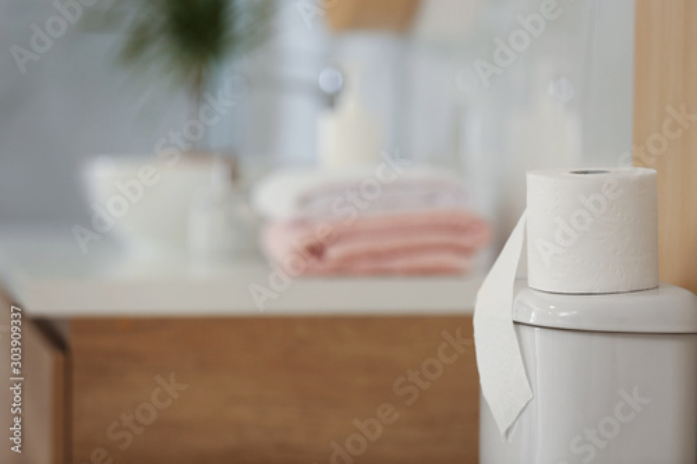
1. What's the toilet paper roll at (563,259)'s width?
0.12 m
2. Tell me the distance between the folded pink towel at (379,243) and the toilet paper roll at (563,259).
0.80 m
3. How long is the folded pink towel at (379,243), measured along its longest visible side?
0.31 m
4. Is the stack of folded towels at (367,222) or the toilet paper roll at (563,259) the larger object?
the stack of folded towels
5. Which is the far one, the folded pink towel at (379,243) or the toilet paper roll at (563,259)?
the folded pink towel
